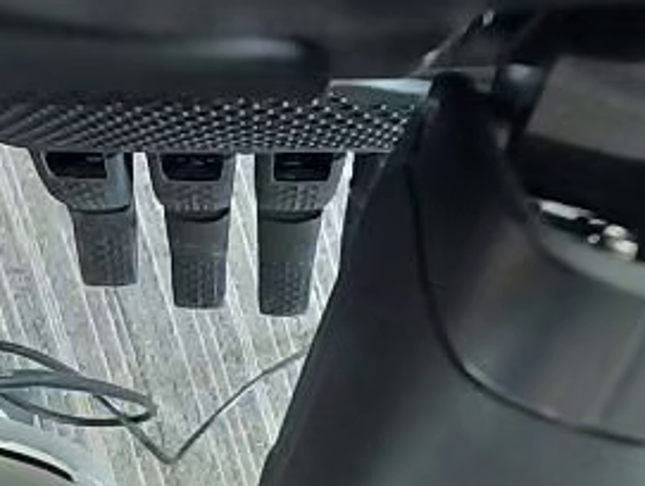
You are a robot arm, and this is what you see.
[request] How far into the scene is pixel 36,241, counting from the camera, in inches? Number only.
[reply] 21.9
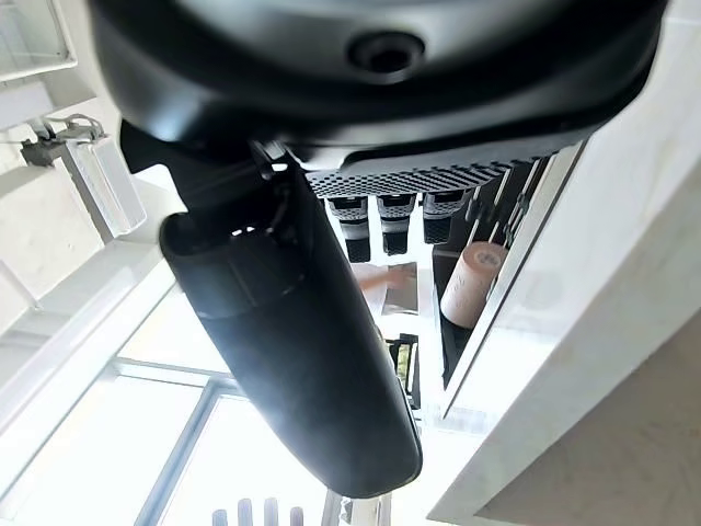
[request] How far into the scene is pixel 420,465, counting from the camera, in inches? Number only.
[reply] 4.2
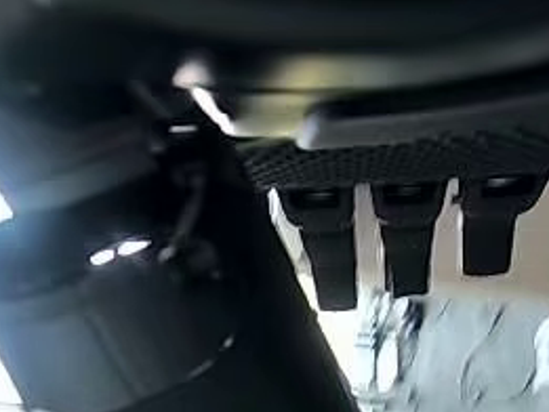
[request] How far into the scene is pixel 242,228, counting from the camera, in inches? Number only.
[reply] 2.6
